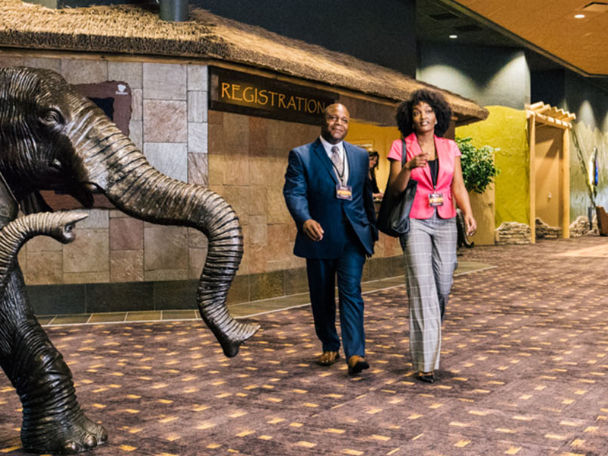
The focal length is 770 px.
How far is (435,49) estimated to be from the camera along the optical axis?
625 inches

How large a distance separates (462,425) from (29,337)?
165 centimetres

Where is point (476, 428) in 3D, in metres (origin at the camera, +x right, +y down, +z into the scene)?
(0.69, 0.80, 3.03)

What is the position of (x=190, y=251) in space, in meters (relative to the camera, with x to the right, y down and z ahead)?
(-1.01, 0.21, 7.06)

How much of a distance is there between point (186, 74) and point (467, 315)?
3194mm

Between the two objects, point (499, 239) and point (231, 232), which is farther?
point (499, 239)

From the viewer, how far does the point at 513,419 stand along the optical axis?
124 inches

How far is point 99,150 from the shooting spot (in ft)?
7.72

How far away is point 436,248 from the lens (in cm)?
394

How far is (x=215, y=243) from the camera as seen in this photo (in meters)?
2.15

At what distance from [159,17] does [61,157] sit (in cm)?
506

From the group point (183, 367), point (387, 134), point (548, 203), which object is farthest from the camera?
point (548, 203)

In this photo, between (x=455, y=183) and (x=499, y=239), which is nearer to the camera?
(x=455, y=183)

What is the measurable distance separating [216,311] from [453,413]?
60.9 inches

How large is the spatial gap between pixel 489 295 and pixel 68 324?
3.97 m

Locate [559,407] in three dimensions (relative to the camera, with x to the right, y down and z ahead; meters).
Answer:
(1.12, 0.79, 3.30)

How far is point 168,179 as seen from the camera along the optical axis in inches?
91.6

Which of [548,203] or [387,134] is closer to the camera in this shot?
[387,134]

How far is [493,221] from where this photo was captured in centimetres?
1603

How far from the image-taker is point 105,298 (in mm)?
6834

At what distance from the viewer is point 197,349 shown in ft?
16.2

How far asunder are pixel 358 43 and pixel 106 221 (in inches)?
174

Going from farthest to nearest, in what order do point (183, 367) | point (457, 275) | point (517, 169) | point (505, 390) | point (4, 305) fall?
point (517, 169), point (457, 275), point (183, 367), point (505, 390), point (4, 305)
